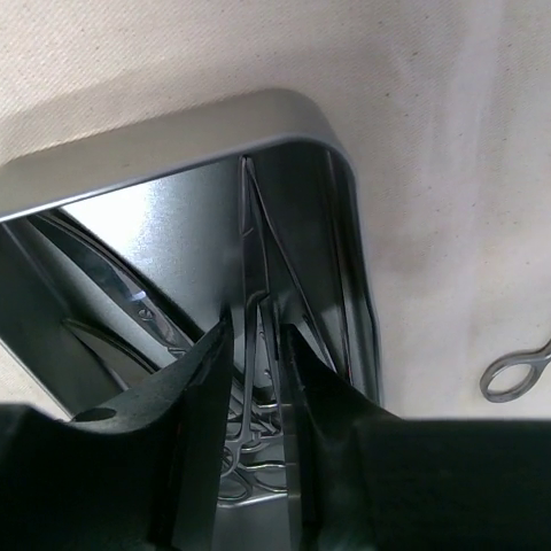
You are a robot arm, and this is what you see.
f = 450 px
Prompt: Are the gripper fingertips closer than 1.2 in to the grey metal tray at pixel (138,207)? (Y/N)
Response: N.

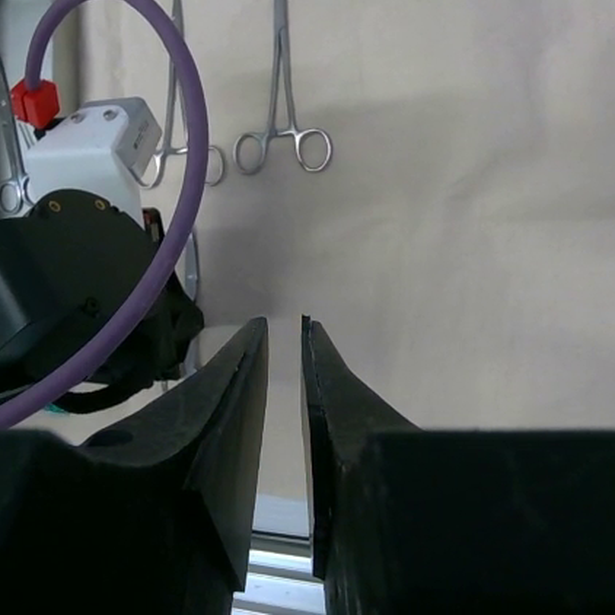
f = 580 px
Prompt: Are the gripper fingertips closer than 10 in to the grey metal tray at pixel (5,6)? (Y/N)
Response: N.

